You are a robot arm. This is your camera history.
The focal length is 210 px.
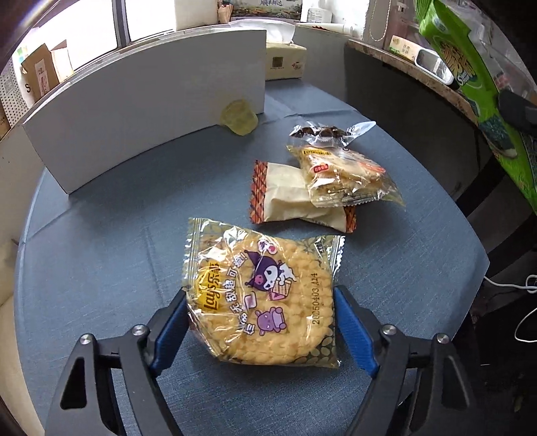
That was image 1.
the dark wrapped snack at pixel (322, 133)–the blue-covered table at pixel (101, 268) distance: 22.8 centimetres
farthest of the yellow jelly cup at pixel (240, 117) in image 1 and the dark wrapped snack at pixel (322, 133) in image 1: the yellow jelly cup
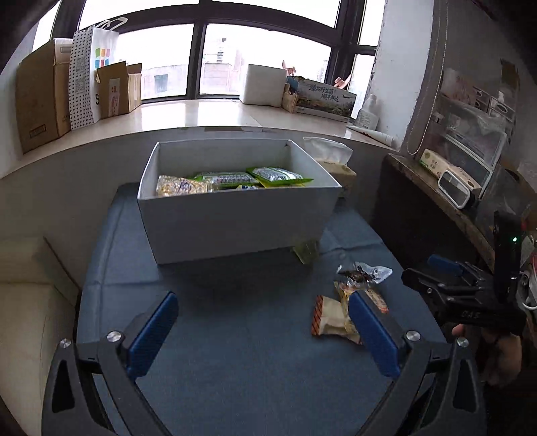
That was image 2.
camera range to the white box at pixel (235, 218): 27.0 centimetres
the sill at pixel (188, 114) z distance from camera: 50.4 centimetres
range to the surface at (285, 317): 25.8 centimetres
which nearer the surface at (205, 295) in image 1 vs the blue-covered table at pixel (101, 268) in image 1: the surface at (205, 295) in image 1
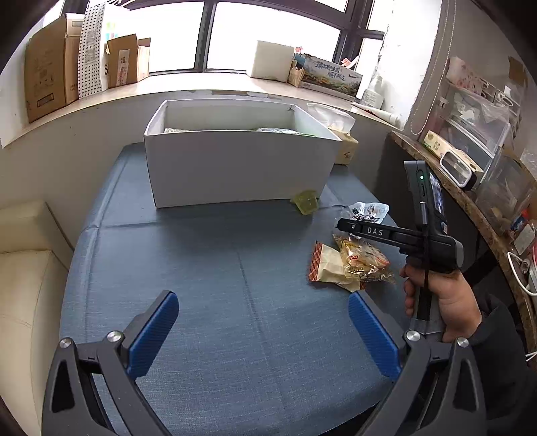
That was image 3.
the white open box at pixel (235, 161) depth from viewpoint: 26.6 centimetres
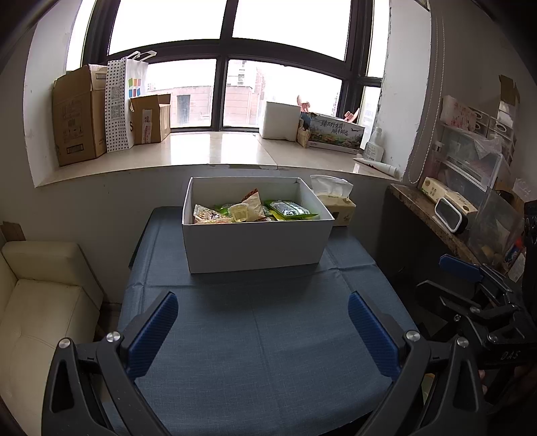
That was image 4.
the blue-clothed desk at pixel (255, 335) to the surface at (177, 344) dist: 12.8 centimetres
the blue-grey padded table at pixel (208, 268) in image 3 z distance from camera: 23.7 centimetres
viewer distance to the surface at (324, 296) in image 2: 27.5 centimetres
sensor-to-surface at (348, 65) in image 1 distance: 46.8 centimetres
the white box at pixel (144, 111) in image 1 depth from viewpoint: 16.1 centimetres
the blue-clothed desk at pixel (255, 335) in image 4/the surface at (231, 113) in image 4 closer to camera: the blue-clothed desk at pixel (255, 335) in image 4
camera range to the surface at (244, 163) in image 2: 43.0 centimetres
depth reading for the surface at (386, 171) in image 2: 67.7 centimetres
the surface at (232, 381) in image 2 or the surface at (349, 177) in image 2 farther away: the surface at (349, 177) in image 2
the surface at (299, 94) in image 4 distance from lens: 87.0 centimetres
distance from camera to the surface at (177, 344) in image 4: 27.1 centimetres
